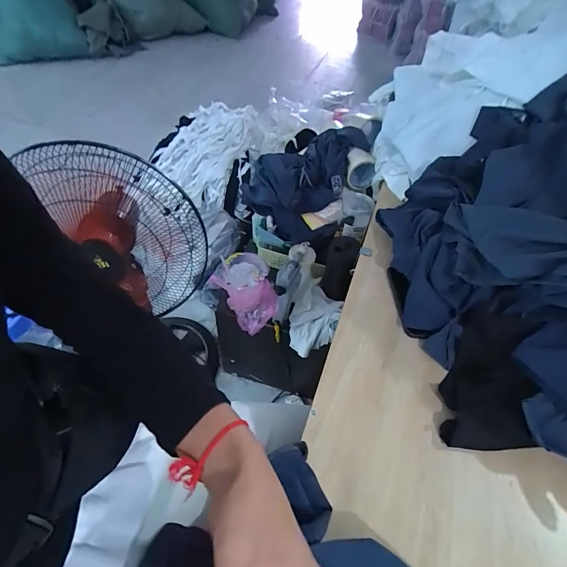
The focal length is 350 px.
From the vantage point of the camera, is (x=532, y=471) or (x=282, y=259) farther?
(x=282, y=259)

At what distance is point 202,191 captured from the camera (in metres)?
1.403

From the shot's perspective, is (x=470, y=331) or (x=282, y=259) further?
(x=282, y=259)

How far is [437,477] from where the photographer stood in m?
0.469

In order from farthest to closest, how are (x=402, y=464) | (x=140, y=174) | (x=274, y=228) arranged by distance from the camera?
(x=274, y=228) > (x=140, y=174) > (x=402, y=464)

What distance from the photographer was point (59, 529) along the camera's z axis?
32.9cm

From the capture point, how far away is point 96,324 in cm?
36.3

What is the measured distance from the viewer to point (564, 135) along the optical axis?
575 millimetres

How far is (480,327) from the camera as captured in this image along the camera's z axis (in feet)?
1.843

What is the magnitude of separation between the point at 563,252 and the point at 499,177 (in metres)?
0.210

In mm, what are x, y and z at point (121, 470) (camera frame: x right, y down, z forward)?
(-187, 216, 404)

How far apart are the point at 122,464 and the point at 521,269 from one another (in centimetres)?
57.6

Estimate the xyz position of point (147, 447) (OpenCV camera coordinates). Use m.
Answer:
(-0.168, 0.202, 0.432)

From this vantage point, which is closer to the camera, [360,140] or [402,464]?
[402,464]

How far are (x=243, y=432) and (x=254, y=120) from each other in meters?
1.356

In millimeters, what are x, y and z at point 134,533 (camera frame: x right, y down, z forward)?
(-165, 277, 387)

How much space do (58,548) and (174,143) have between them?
1500 millimetres

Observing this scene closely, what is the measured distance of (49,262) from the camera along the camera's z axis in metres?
0.323

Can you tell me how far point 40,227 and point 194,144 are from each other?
1.255 m

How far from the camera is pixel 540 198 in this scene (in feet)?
1.773

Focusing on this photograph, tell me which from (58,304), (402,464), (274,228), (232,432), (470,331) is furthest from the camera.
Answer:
(274,228)

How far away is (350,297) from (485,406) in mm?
270

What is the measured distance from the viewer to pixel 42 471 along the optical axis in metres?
0.321
